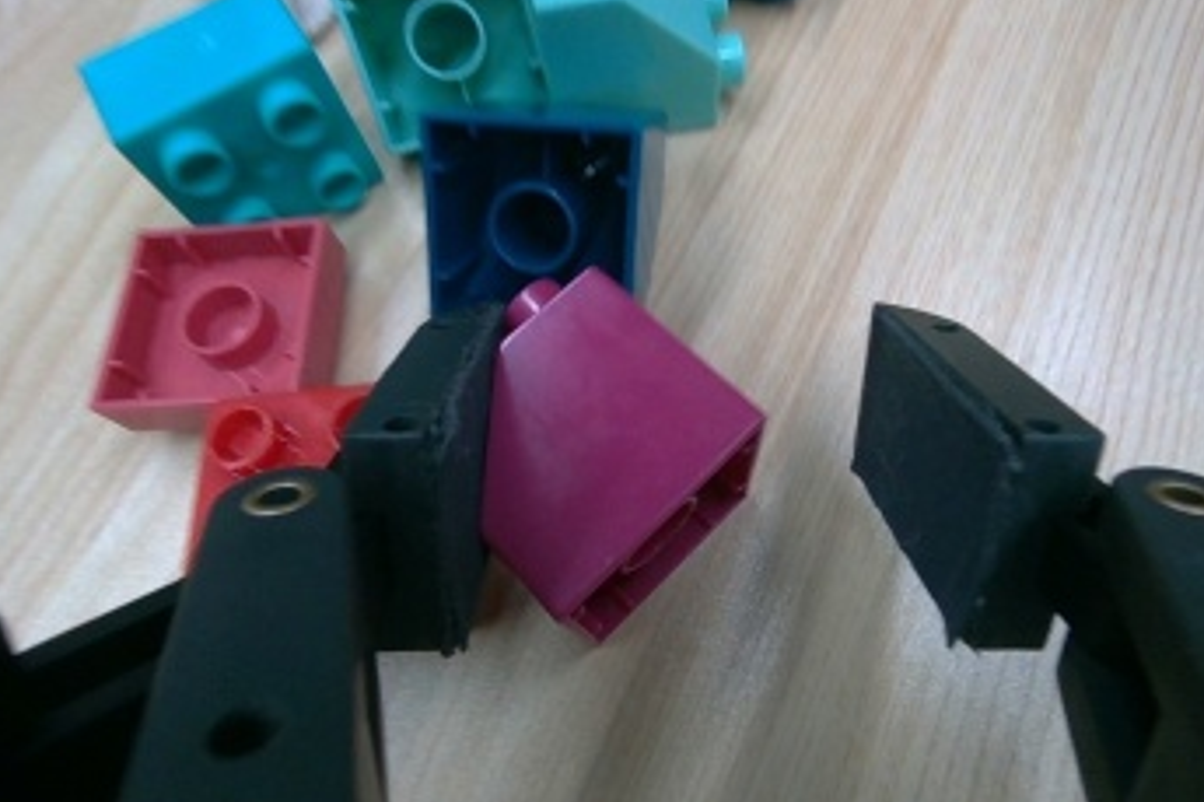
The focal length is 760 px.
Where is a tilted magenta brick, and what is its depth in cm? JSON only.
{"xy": [617, 439], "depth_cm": 8.7}
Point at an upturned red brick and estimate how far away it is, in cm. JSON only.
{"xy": [222, 323], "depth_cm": 12.2}
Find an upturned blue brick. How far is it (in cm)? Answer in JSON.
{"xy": [537, 218], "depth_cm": 11.4}
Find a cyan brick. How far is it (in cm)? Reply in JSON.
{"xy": [232, 124], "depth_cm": 11.5}
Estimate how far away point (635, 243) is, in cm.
10.7
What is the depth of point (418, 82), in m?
0.14
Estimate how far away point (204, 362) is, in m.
0.12
